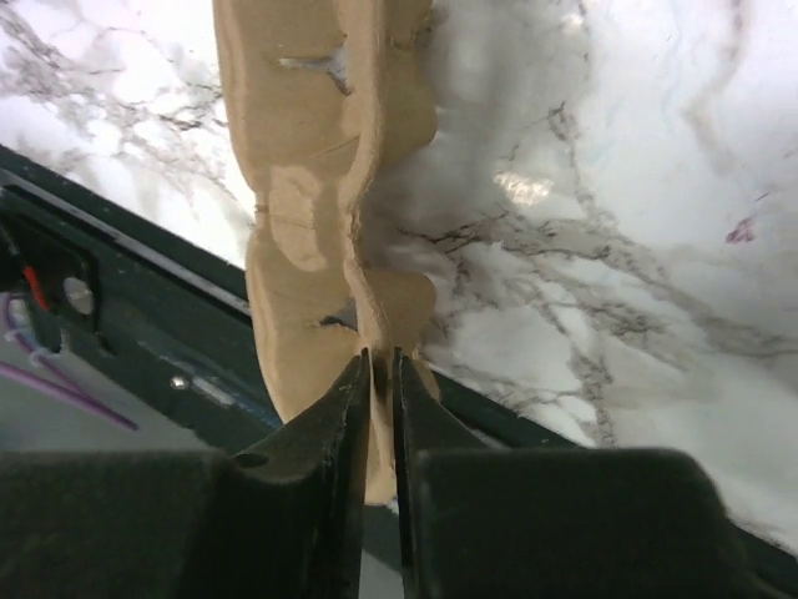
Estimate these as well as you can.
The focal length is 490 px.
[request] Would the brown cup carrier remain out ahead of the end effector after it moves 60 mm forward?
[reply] Yes.
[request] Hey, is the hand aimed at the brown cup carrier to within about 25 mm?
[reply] No.
